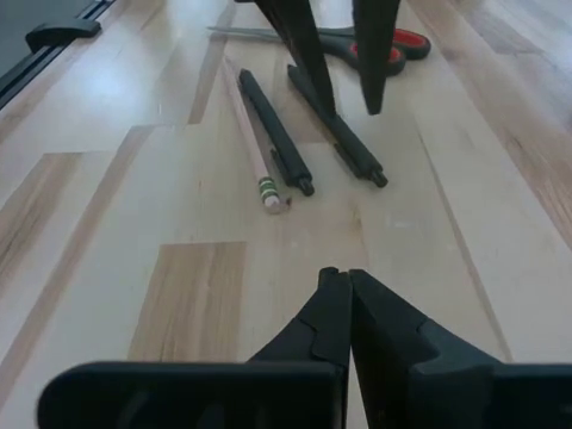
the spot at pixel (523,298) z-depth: 0.142 metres
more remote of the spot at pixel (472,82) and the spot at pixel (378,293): the spot at pixel (472,82)
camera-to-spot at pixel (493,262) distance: 0.155 metres
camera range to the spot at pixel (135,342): 0.142 metres
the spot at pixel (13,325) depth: 0.150 metres
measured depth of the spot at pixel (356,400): 0.121 metres
